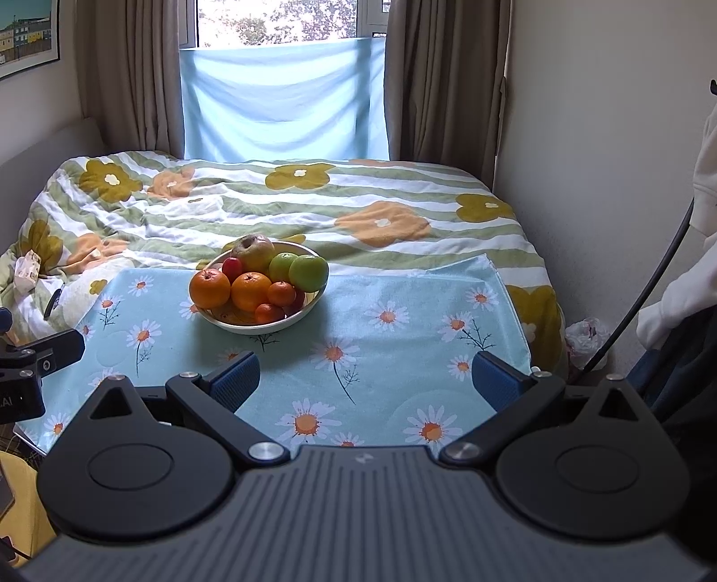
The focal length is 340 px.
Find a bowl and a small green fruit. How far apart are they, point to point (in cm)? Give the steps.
Bowl: pixel (227, 318), depth ≈ 41.9 cm
Small green fruit: pixel (307, 271), depth ≈ 42.6 cm
Offset in the image plane ≈ 12.6 cm
Depth offset = 42.6 - 41.9 = 0.7 cm
Straight-line distance = √(offset in the image plane² + depth offset²) = √(12.6² + 0.7²) = 12.6 cm
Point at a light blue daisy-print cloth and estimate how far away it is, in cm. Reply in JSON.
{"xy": [377, 364], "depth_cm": 39.4}
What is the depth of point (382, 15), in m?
1.25
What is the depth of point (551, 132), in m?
0.96
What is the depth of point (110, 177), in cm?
109.3
